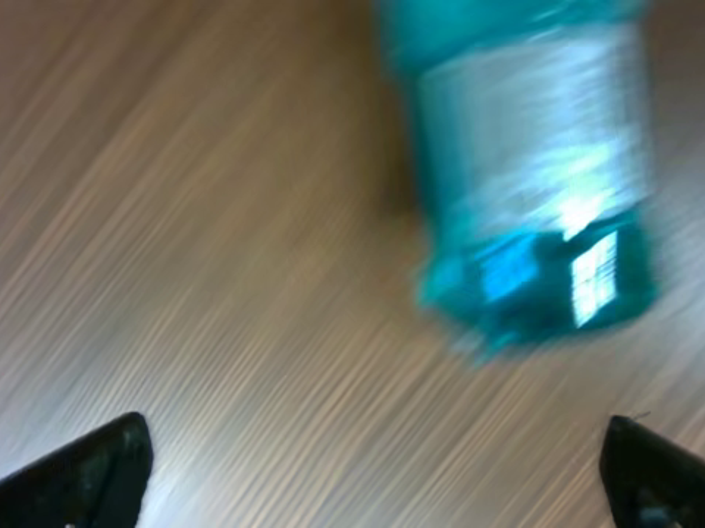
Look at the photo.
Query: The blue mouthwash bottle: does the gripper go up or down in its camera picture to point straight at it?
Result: Up, in the image.
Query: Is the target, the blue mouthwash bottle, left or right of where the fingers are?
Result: Right for the blue mouthwash bottle.
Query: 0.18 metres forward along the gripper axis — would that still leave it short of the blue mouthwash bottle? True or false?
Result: false
